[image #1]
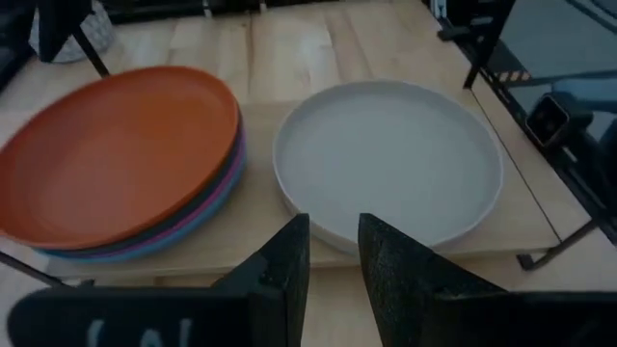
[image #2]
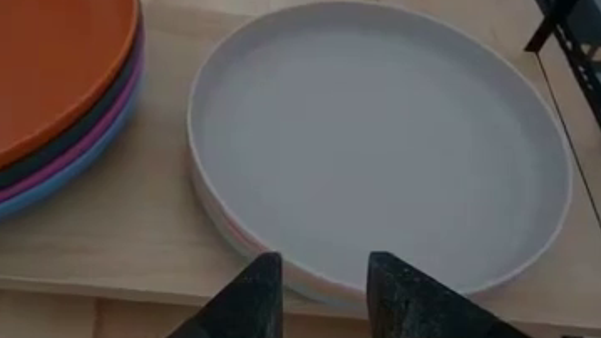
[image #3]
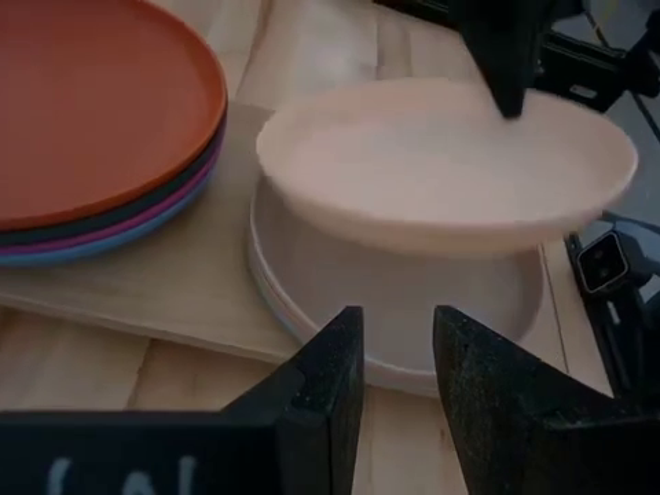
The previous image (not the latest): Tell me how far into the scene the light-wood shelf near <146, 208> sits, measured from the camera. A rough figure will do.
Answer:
248 mm.
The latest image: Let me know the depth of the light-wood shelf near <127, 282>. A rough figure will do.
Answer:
234 mm.
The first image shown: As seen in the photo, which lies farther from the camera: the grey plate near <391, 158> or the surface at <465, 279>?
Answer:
The grey plate near <391, 158>.
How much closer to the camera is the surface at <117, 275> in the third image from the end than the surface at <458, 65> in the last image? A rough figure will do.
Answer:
367 mm.
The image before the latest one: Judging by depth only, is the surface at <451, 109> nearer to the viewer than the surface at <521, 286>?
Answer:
No.
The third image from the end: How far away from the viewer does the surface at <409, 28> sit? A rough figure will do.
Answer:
562 mm.
